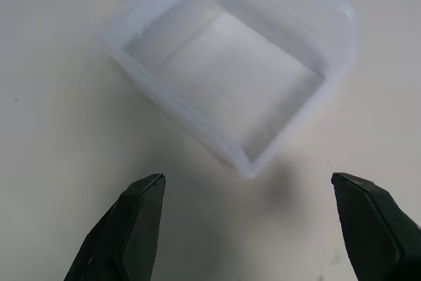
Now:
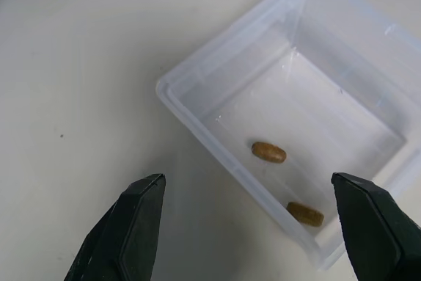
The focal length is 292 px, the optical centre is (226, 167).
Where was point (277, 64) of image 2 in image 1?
[211, 25]
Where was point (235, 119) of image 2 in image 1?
[178, 76]
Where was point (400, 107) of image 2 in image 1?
[318, 50]
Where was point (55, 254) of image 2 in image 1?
[27, 212]
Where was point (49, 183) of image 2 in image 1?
[12, 151]
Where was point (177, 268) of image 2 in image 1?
hidden
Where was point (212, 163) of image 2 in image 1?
[162, 116]
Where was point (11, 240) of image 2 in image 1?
out of view
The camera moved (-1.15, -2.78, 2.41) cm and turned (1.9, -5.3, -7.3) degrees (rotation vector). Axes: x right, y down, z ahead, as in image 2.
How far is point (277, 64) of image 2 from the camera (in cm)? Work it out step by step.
In image 1: (211, 25)
Lens distortion: small
Corrected for the turn = (211, 25) rotated by (-1.9, 5.3, 7.3) degrees = (255, 37)
Parallax in y = 37 - 64 = -27 px
Pixels from centre = 37 - 167 = -130 px
Depth = (focal length * move down - pixels from centre * move ahead) / parallax = (292 * (-2.78) - (-130) * 2.41) / (-27) = (-811.76 - (-313.3)) / (-27) = -498.46 / (-27) = 18.5 cm
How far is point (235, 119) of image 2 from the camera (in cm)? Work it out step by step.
In image 1: (178, 76)
Lens distortion: small
Corrected for the turn = (178, 76) rotated by (-1.9, 5.3, 7.3) degrees = (217, 84)
Parallax in y = 84 - 119 = -35 px
Pixels from centre = 84 - 167 = -83 px
Depth = (focal length * move down - pixels from centre * move ahead) / parallax = (292 * (-2.78) - (-83) * 2.41) / (-35) = (-811.76 - (-200.03)) / (-35) = -611.73 / (-35) = 17.5 cm
